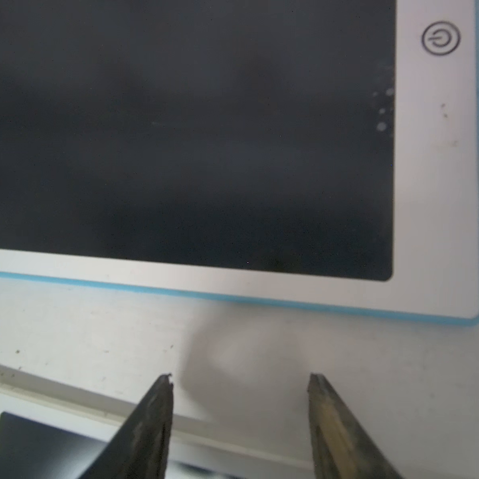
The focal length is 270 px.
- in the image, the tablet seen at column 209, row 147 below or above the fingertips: above
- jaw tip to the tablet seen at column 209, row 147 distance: 84 mm
